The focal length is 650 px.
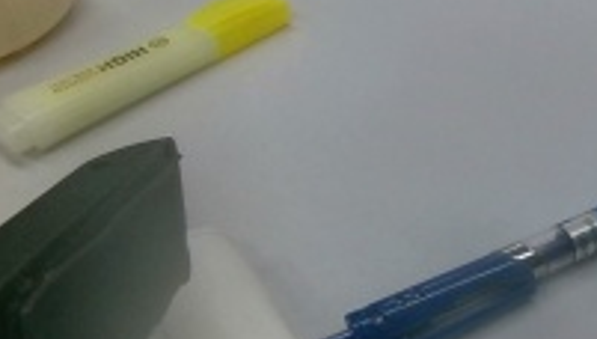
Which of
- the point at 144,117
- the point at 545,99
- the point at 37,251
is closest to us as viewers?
the point at 37,251

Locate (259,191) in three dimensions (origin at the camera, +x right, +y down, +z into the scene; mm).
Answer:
(-11, 7, 214)

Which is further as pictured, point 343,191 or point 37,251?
point 343,191

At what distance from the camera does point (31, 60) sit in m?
0.291

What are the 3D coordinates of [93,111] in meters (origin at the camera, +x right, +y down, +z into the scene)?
(-0.071, -0.021, 0.246)

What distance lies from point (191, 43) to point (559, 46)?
0.150 metres

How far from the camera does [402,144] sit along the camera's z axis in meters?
0.221

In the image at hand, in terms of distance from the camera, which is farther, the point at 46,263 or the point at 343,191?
the point at 343,191

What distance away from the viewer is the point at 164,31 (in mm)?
270

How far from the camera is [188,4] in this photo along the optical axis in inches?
12.35

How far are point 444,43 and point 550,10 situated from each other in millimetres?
56

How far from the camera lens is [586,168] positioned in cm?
19.9

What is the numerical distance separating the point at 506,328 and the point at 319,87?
123mm

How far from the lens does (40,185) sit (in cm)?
23.0

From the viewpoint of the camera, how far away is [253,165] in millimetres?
224

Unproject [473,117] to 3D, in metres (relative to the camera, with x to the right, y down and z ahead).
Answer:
(0.063, -0.019, 0.227)

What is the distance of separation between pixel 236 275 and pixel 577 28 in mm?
183

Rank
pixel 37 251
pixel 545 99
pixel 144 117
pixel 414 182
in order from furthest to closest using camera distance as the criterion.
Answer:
1. pixel 144 117
2. pixel 545 99
3. pixel 414 182
4. pixel 37 251

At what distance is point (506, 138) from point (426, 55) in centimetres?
6.0

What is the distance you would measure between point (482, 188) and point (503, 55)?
79 mm

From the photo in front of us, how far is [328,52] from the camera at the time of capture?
10.63 inches

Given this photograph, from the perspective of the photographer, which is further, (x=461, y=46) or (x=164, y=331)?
(x=461, y=46)

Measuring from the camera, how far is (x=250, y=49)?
278 mm
